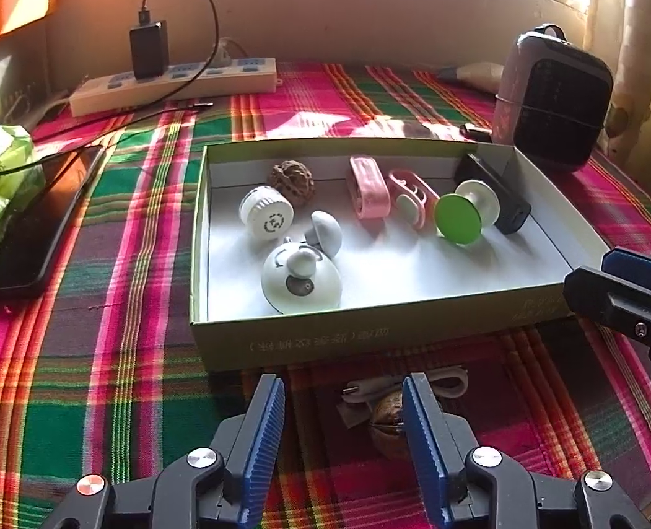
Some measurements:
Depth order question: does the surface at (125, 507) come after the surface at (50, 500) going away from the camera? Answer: no
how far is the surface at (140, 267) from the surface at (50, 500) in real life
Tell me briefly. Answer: Around 13.4 centimeters.
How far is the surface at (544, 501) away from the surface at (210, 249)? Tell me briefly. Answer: Roughly 19.6 centimeters in a straight line.
